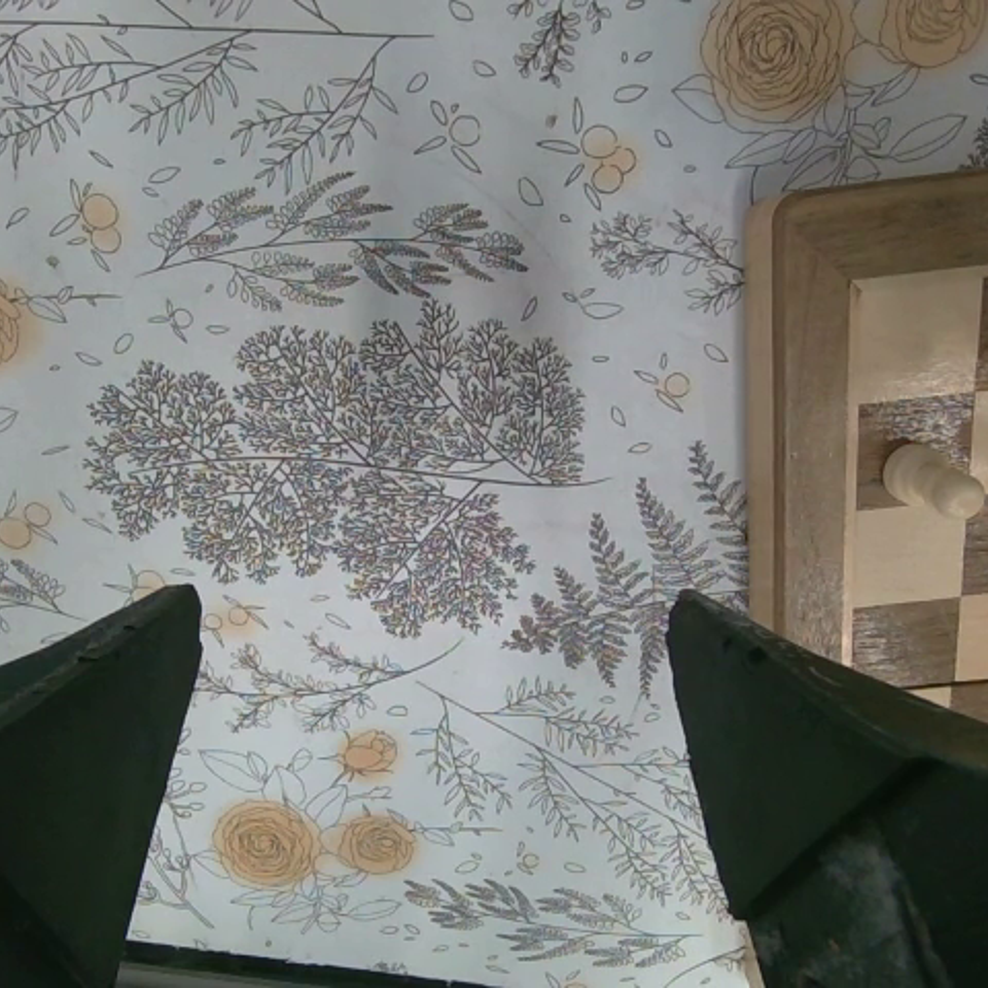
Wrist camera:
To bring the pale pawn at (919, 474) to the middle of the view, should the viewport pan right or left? right
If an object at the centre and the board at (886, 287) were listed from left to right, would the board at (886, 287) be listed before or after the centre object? after
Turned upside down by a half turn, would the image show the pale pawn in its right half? no
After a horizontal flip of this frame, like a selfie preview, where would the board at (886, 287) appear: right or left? left
